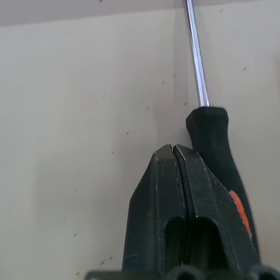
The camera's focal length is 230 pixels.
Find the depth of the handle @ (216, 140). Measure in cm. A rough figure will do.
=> 10 centimeters
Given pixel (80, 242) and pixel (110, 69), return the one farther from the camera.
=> Pixel (110, 69)
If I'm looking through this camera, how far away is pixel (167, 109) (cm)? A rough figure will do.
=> 12 centimeters
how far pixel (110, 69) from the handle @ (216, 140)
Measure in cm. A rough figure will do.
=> 7 centimeters
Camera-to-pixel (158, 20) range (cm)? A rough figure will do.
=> 14 centimeters
